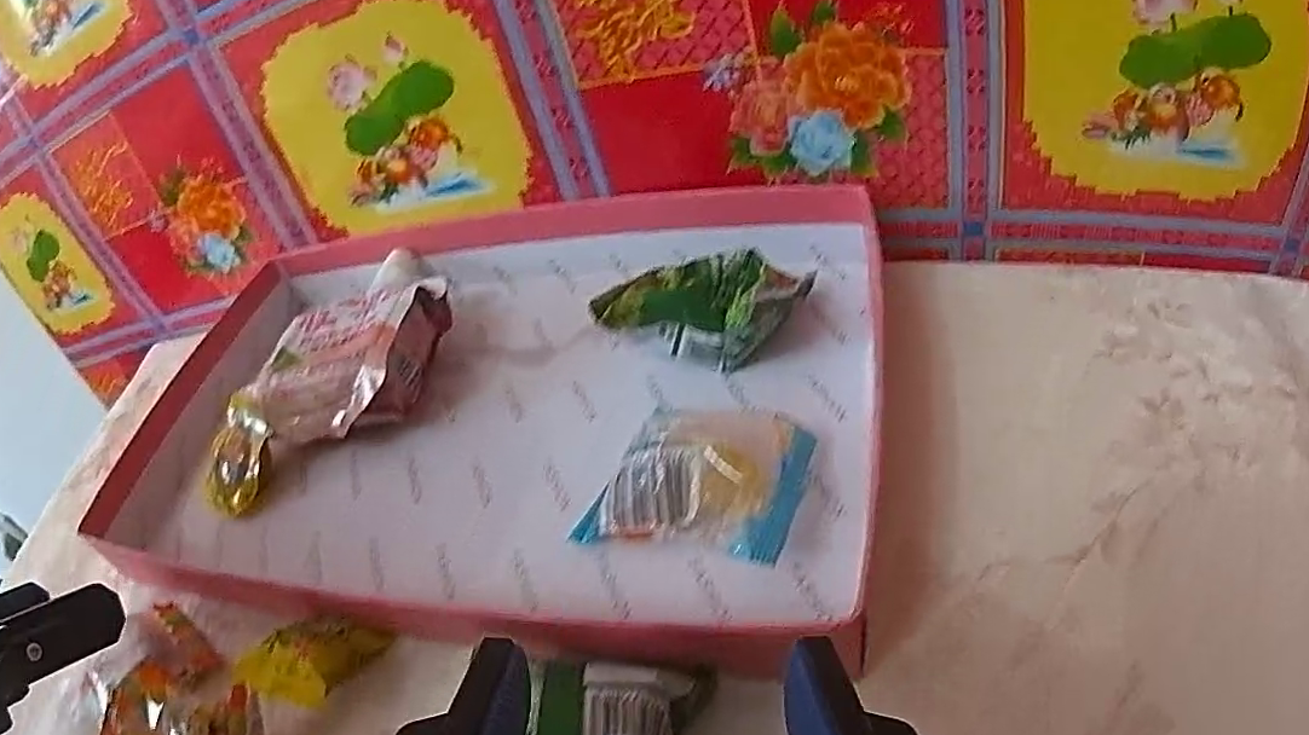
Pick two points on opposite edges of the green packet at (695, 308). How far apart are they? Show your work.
Physical size ≈ 3.4 cm
Opposite edges: (677, 355), (717, 254)
Apparent size = √((717 - 677)² + (355 - 254)²) = 109 px
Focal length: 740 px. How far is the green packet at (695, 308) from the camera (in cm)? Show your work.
Depth = focal length · physical size / apparent size = 740 · 3.4 / 109 = 23.1 cm
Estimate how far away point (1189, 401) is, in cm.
18.6
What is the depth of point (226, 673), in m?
0.202
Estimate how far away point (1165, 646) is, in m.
0.145
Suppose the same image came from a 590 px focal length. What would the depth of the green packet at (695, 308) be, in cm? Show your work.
Depth = focal length · physical size / apparent size = 590 · 3.4 / 109 = 18.4 cm
